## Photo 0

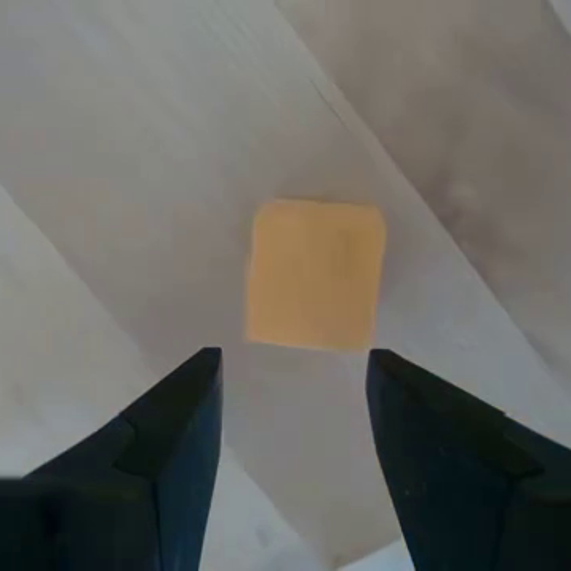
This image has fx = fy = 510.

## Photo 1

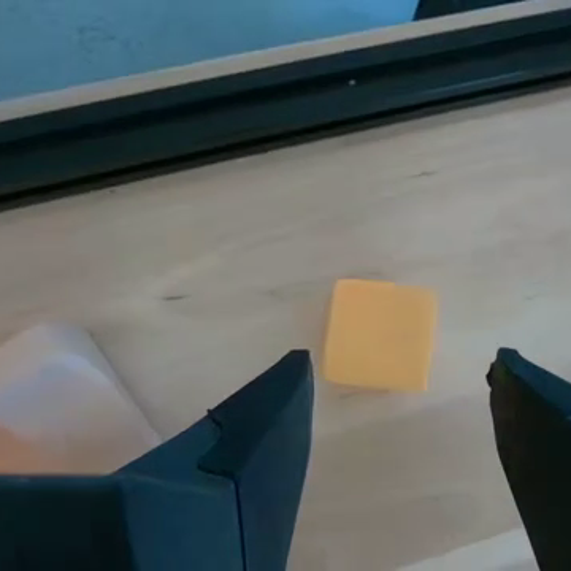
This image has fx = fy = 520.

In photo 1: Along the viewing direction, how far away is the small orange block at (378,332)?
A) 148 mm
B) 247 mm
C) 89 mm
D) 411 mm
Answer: A
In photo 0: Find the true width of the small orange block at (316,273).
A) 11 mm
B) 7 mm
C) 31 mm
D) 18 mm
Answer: C
